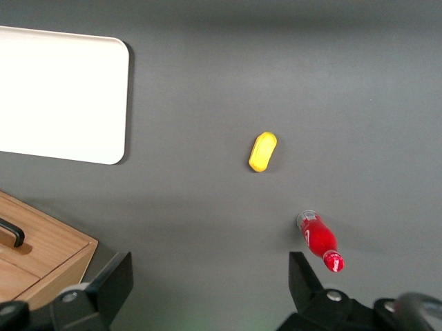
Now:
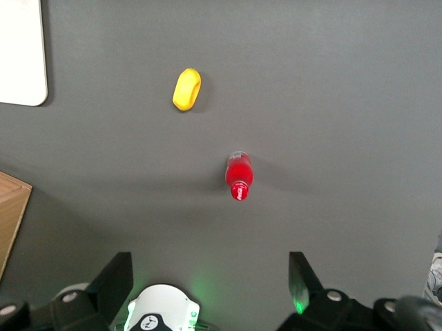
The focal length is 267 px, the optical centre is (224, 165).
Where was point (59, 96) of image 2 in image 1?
[135, 155]
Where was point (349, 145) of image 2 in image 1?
[422, 205]
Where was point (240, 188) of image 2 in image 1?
[337, 260]
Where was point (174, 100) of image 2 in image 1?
[251, 162]
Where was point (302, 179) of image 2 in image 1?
[373, 239]
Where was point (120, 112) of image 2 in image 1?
[193, 171]
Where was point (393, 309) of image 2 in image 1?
on the gripper
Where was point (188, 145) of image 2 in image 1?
[258, 204]
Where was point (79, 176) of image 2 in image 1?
[146, 233]
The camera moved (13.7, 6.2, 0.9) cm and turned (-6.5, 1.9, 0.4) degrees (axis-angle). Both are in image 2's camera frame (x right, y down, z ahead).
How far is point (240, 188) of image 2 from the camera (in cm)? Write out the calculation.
In image 1: (337, 260)
Lens distortion: small
With the camera's turn undone = (337, 260) rotated by (6.5, -1.9, -0.4) degrees = (324, 225)
Disparity in x = 324 - 240 = 84 px
Pixels from centre = 324 - 224 = 100 px
Depth = (focal length × move right - pixels from centre × move ahead) / disparity = (267 × 13.7 - 100 × 0.9) / 84 = (3657.9 - 90) / 84 = 3567.9 / 84 = 42.5 cm
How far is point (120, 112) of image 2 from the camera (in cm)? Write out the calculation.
In image 1: (193, 171)
Lens distortion: small
With the camera's turn undone = (193, 171) rotated by (6.5, -1.9, -0.4) degrees = (184, 141)
Disparity in x = 184 - 120 = 64 px
Pixels from centre = 184 - 224 = -40 px
Depth = (focal length × move right - pixels from centre × move ahead) / disparity = (267 × 13.7 - (-40) × 0.9) / 64 = (3657.9 - (-36)) / 64 = 3693.9 / 64 = 57.7 cm
